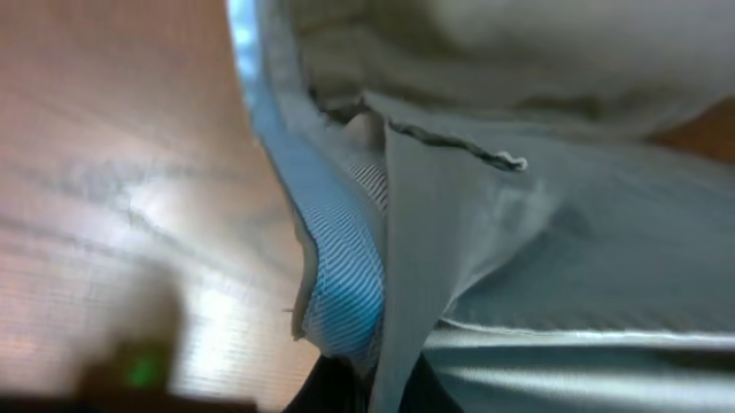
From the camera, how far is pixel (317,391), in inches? Roughly 2.4 inches
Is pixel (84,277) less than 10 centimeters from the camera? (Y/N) N
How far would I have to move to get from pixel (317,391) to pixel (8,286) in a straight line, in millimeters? Roughly 272 millimeters
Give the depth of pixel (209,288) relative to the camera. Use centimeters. Roughly 27.5 centimeters
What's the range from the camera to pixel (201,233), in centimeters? Roughly 26.0 centimeters
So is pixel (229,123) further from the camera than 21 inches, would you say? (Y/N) N
